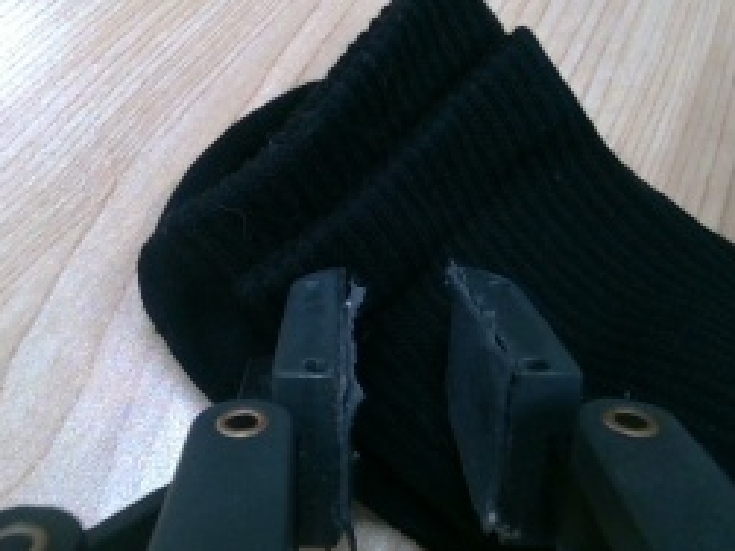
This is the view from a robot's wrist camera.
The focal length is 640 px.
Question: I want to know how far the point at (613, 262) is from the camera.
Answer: 10.6 cm

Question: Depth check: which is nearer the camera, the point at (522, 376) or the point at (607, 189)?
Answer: The point at (522, 376)

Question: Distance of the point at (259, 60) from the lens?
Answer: 15.6 cm

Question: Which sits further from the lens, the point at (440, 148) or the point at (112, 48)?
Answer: The point at (112, 48)

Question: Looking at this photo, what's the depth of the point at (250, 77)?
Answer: 15.3 cm

